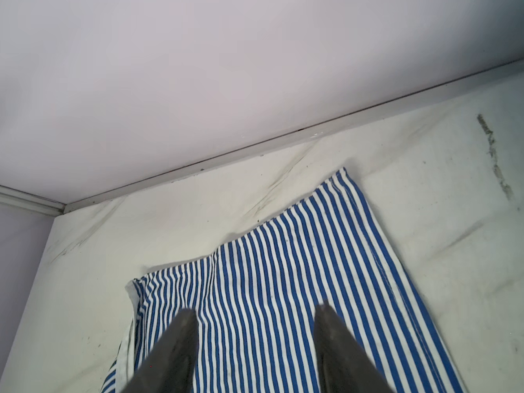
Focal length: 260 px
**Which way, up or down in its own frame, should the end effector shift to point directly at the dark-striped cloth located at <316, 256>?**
In the gripper frame, the vertical direction toward the dark-striped cloth located at <316, 256> is down.

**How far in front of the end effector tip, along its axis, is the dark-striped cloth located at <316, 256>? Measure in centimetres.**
About 13.5 centimetres.

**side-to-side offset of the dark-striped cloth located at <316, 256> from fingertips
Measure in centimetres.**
For the dark-striped cloth located at <316, 256>: 6.1 centimetres right.

